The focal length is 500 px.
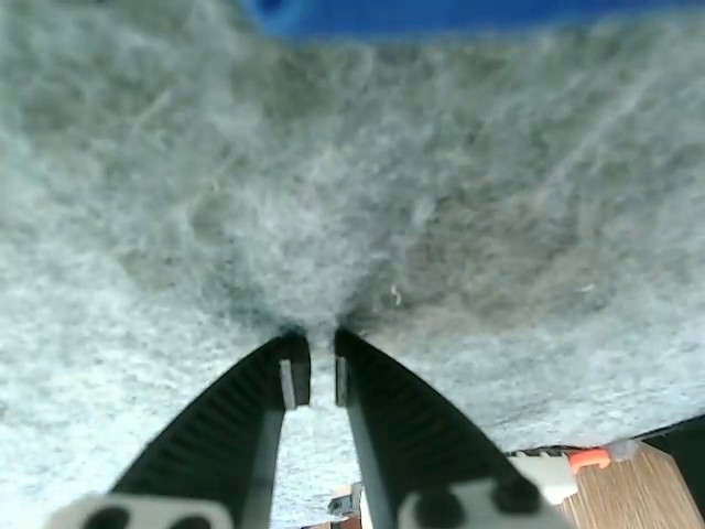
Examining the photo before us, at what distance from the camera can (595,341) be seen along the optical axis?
12.9 centimetres

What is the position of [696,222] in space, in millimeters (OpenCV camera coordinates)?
(61, -8, 87)

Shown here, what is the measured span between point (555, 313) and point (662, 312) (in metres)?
0.032

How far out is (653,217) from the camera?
0.275 feet

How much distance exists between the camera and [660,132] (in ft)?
0.218

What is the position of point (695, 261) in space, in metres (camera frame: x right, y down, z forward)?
(0.069, -0.001, 0.100)

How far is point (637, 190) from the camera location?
7.6 centimetres

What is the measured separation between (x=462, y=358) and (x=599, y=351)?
0.141 feet

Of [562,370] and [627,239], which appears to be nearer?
[627,239]

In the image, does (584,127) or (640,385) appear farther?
(640,385)

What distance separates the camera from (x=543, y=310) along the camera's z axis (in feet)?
0.345

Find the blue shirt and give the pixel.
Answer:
(442,14)

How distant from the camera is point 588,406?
0.627ft

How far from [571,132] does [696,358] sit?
0.138 m

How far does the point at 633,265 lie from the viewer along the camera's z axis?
3.81 inches

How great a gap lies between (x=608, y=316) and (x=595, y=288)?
1.9 centimetres

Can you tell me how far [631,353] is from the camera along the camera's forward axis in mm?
144
